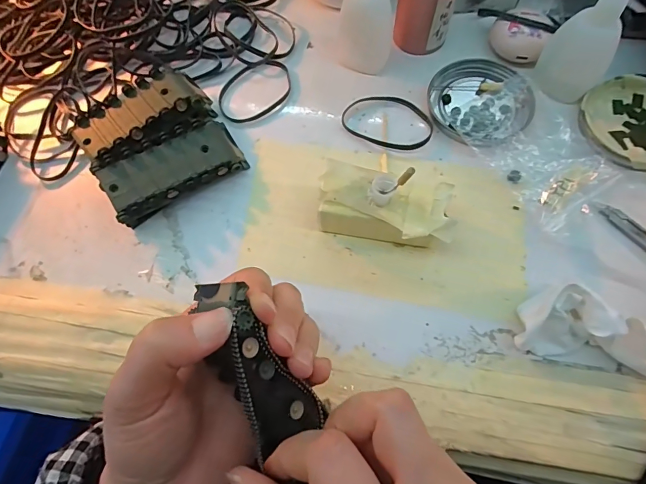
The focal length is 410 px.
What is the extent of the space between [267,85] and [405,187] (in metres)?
0.159

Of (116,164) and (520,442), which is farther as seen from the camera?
(116,164)

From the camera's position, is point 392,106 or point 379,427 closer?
point 379,427

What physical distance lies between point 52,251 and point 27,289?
0.030 meters

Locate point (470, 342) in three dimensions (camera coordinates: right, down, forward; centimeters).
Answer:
(9.2, 6.3, 25.3)

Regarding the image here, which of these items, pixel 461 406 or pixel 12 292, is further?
pixel 12 292

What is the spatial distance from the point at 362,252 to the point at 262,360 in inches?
5.09

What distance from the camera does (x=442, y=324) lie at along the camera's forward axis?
0.847ft

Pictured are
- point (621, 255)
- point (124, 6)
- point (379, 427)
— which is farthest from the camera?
point (124, 6)

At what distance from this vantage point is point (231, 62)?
0.345m

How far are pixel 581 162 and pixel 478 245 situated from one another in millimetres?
98

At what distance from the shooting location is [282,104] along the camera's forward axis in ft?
1.080

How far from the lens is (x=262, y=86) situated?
33.7 cm

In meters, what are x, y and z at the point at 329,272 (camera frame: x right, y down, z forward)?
(0.004, 0.021, 0.273)

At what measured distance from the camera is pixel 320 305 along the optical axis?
0.265 meters

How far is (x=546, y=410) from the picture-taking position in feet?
0.771

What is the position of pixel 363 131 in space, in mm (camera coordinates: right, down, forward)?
(32, -87, 317)

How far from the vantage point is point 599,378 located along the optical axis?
241mm

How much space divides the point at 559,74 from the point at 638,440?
25.3cm

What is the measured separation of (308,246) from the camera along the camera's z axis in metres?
0.281

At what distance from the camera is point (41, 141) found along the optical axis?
31.5 centimetres

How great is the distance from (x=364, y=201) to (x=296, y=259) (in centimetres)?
6.2

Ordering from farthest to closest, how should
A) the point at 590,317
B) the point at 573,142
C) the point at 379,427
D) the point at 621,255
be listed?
the point at 573,142, the point at 621,255, the point at 590,317, the point at 379,427
